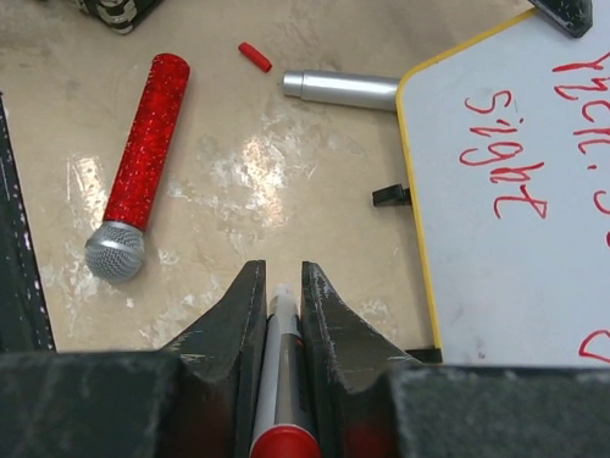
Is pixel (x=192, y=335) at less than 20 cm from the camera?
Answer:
Yes
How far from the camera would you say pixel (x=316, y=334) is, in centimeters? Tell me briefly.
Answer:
Relative to the camera, pixel (x=316, y=334) sits at a depth of 9.6 cm.
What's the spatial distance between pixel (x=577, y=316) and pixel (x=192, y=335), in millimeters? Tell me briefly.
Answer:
Measured in 3D, the distance from pixel (x=577, y=316) to pixel (x=192, y=335) is 349 mm.
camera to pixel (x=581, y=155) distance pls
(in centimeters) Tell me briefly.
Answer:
Pixel (x=581, y=155) has a depth from the camera of 35.2 cm.
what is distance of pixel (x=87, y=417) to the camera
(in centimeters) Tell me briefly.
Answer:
From the viewpoint of this photo, pixel (x=87, y=417) is 3.1 cm away.
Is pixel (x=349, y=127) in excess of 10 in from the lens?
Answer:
Yes
